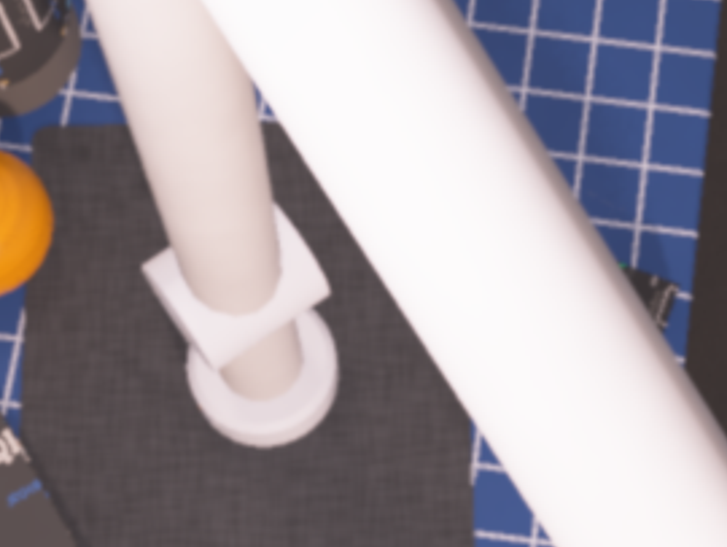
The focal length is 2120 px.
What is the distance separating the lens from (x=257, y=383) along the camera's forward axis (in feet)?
3.41

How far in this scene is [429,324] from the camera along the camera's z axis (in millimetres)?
437

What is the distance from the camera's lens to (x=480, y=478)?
1.09 metres

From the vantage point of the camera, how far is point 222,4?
1.393 feet

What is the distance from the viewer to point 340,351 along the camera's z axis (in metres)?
1.12
